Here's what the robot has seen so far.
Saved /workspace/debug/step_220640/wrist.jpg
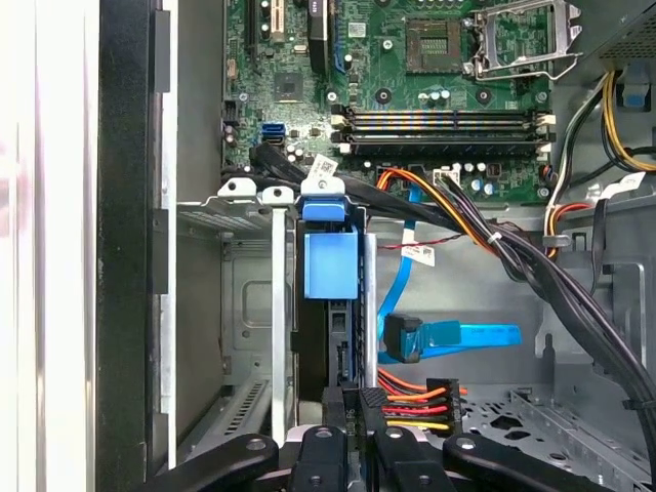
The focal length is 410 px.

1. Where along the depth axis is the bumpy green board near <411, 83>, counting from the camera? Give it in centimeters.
roughly 30.4 cm
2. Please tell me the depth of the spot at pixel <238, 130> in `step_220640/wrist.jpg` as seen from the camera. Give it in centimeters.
roughly 30.4 cm
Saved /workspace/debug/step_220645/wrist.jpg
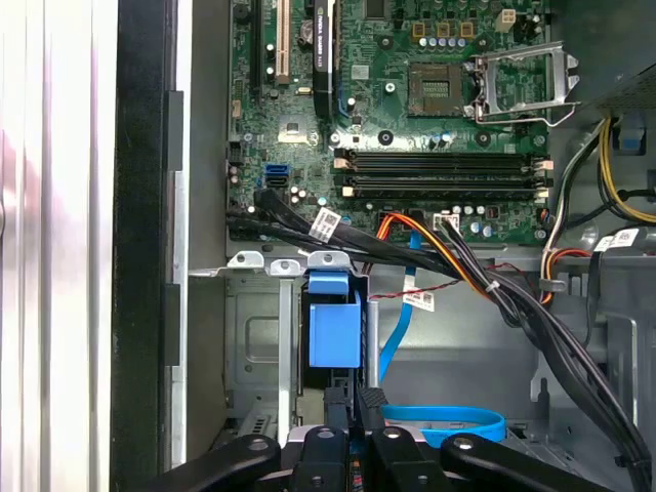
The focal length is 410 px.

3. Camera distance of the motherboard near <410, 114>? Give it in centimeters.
roughly 31.0 cm
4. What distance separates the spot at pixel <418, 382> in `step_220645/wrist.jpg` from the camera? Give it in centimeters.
roughly 32.3 cm
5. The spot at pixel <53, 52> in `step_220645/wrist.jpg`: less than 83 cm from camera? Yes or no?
yes
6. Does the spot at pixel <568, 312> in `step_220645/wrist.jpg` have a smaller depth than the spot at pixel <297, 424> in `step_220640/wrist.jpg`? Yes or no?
no
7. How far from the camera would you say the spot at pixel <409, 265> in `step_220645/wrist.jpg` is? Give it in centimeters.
roughly 25.8 cm
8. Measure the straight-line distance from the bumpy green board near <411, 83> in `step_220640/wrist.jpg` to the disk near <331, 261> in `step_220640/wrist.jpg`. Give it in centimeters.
roughly 20.3 cm
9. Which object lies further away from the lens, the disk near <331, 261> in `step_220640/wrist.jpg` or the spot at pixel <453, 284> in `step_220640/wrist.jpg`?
the spot at pixel <453, 284> in `step_220640/wrist.jpg`
